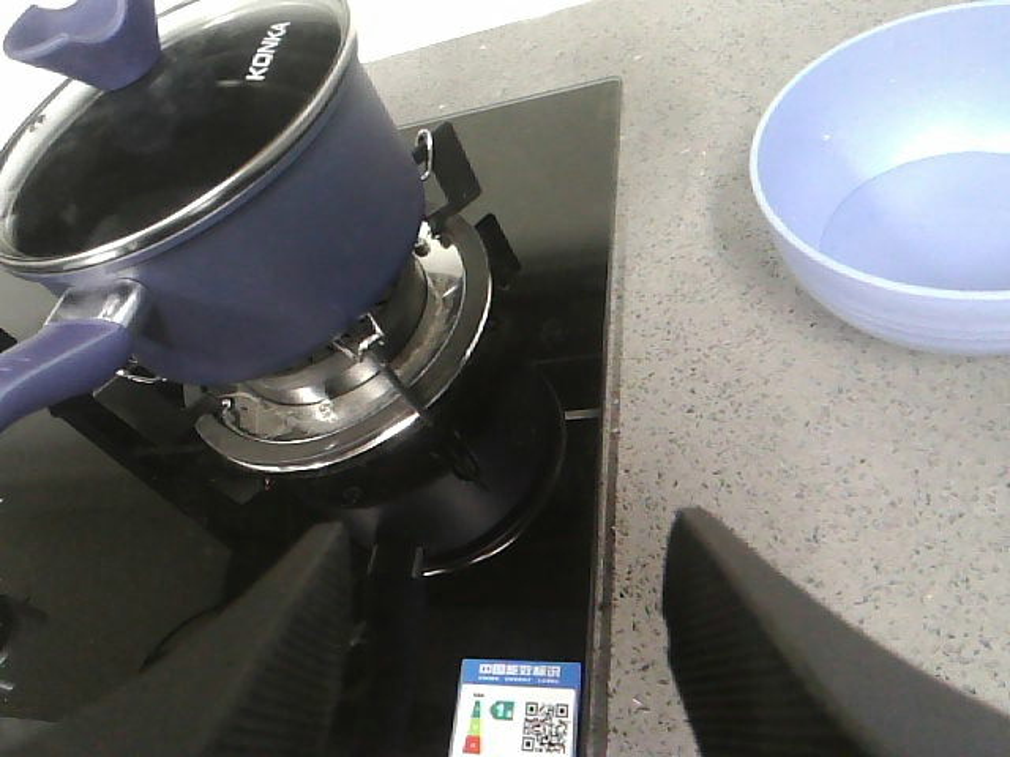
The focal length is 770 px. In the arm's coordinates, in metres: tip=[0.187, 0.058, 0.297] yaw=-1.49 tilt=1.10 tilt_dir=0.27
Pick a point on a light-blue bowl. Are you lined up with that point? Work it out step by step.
Light-blue bowl: at (894, 175)
Spot straight below the gripper: below the image
Offset right in the image ≈ 0.127 m
Offset up in the image ≈ 0.227 m
Image right, in the arm's axes = (cos(yaw), sin(yaw)) = (cos(-1.49), sin(-1.49)) = (0.081, -0.997)
Image up, in the arm's axes = (-sin(yaw), cos(yaw)) = (0.997, 0.081)
Move = offset right · image right + offset up · image up = 0.127 · (0.081, -0.997) + 0.227 · (0.997, 0.081) = (0.237, -0.108) m
New position = tip + move = (0.187, 0.058) + (0.237, -0.108) = (0.424, -0.050) m
Distance to move = √(0.237² + (-0.108)²) = 0.260 m
Lined up (within 0.02 m)? 0.260 ≥ 0.02, so no
